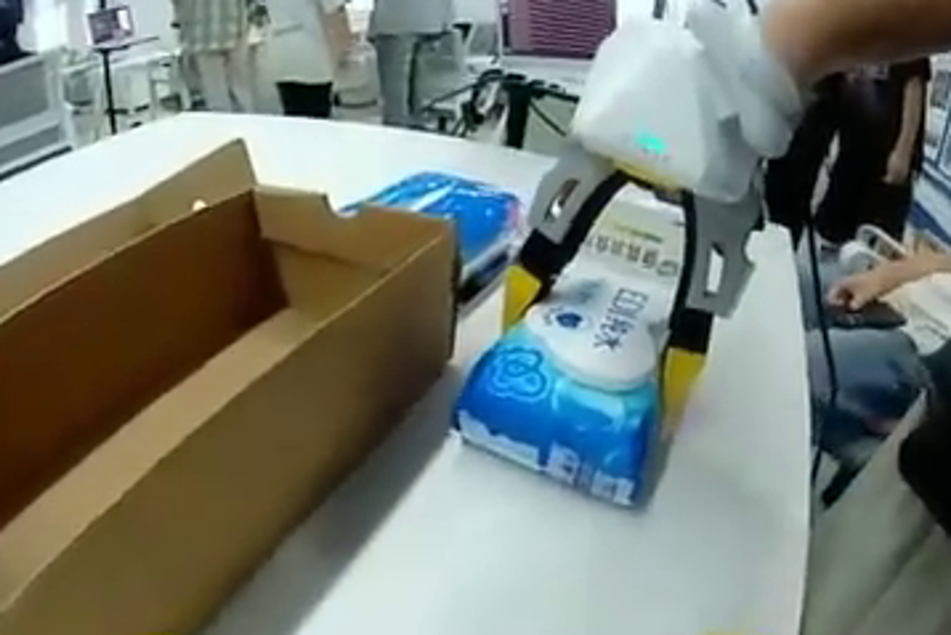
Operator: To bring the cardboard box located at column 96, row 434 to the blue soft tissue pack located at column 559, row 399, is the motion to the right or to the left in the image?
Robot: Right.
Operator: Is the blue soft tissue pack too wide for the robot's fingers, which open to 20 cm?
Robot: No.
